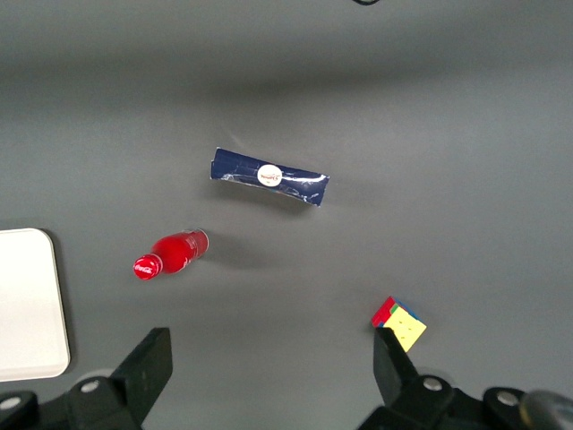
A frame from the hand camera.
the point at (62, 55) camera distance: 22.3 in
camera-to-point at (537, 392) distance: 5.3 in
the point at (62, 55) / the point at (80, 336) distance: 19.0 in
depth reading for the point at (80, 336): 24.1 in
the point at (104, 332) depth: 24.0 in
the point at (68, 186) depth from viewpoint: 23.1 in
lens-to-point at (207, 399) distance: 24.3 in
